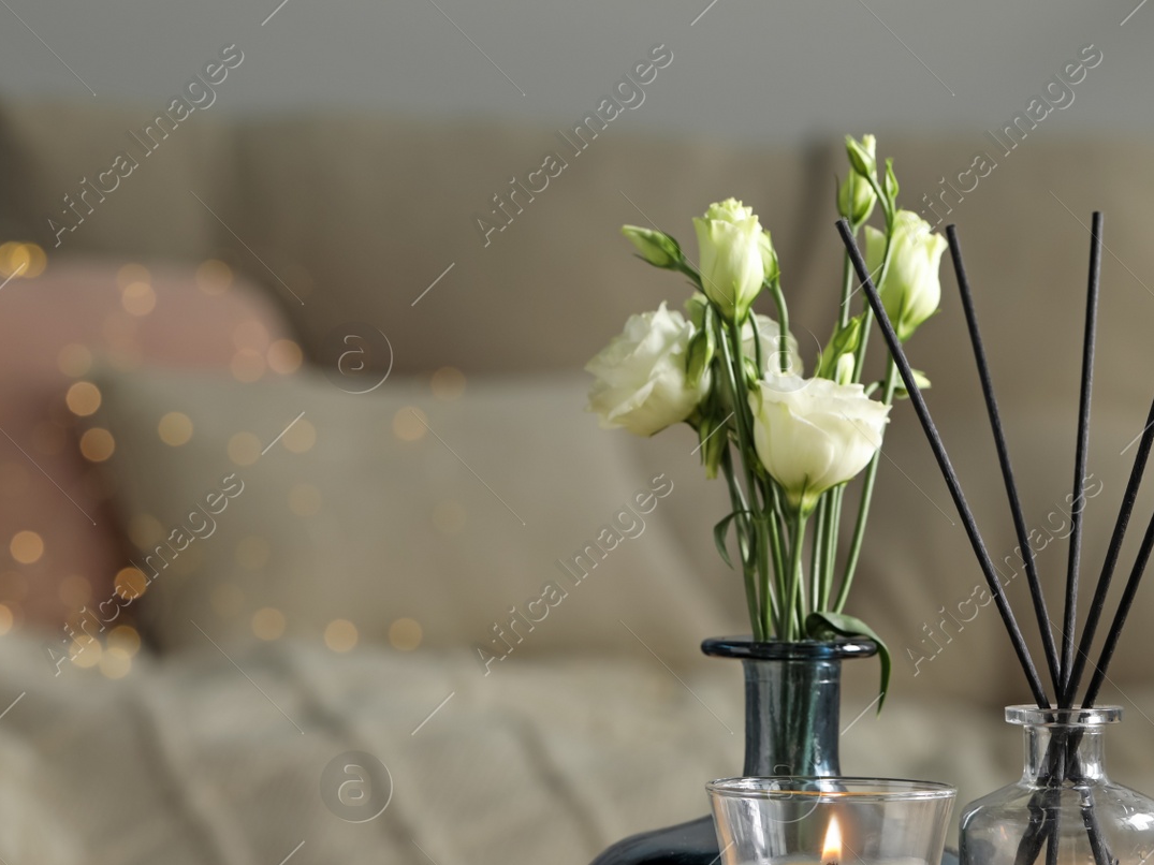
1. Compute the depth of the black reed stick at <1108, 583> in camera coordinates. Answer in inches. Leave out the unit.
34.7
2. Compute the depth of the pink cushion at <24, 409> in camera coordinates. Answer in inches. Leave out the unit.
72.1
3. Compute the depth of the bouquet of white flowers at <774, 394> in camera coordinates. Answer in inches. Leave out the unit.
35.7
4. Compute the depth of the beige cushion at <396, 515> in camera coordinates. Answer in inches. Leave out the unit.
71.9
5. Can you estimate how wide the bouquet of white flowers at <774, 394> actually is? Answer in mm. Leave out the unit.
121
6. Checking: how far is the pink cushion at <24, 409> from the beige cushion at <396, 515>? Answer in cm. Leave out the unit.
27.0
